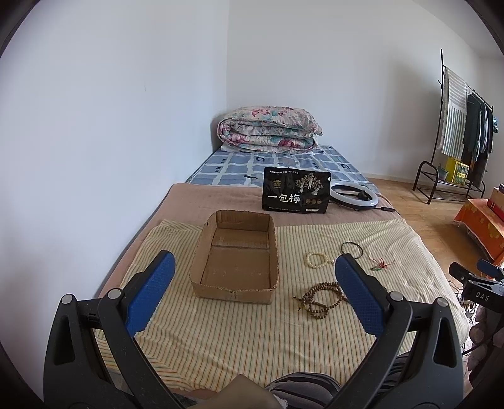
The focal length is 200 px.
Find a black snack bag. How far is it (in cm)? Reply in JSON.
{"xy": [296, 193], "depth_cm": 64.9}
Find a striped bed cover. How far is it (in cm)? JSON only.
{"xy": [252, 330], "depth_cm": 30.5}
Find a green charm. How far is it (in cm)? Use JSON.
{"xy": [380, 263], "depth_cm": 43.2}
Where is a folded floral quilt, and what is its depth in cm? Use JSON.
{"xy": [268, 131], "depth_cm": 129.6}
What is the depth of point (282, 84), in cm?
153.0
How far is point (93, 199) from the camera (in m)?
0.35
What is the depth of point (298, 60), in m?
1.40
